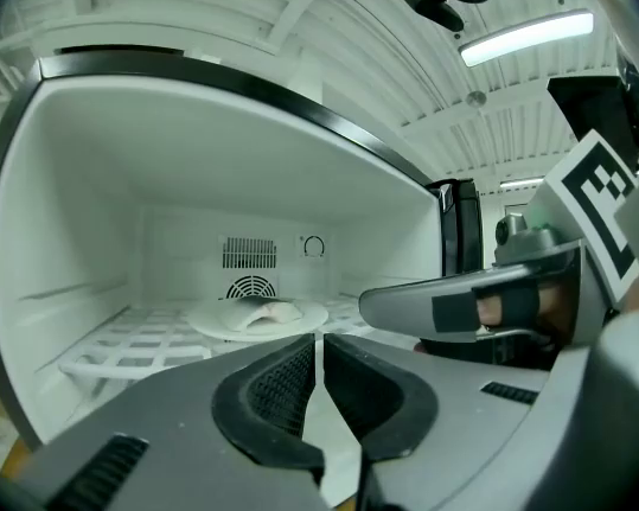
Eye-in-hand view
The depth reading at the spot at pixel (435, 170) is 3.15 meters.
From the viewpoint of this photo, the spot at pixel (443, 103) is 1.69 meters away.
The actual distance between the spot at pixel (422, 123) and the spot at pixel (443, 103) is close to 0.44 meters.
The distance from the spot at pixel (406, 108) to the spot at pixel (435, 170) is 1.73 meters.
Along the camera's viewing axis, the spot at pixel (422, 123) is 2.09 meters out.
